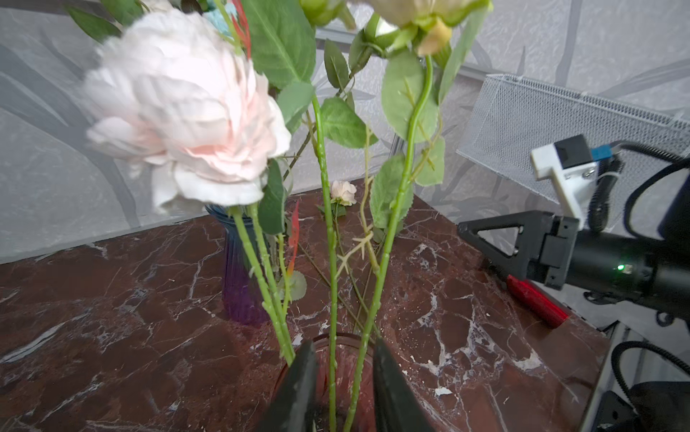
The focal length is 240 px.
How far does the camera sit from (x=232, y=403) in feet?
1.074

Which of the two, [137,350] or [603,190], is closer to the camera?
[603,190]

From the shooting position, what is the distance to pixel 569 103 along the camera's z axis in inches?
20.13

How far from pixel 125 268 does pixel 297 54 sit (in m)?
0.518

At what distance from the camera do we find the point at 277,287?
15.6cm

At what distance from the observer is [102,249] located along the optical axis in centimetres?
47.1

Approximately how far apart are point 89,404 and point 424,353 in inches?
18.79

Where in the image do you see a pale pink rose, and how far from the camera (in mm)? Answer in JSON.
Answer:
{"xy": [182, 108], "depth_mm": 80}

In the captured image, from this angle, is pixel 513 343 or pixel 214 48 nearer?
pixel 214 48

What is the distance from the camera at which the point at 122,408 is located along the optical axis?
30.6 cm

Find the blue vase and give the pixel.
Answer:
(239, 276)

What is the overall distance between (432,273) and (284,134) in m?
0.542

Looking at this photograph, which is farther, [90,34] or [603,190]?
[603,190]

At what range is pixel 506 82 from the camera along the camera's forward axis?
0.582 metres

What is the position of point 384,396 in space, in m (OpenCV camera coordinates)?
(0.012, 0.049, 0.069)

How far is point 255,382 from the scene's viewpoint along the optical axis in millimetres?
350

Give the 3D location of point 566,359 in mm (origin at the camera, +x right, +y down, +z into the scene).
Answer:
(424, 256, 460)

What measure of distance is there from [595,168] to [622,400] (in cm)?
43.4

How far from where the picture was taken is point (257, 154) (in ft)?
0.326
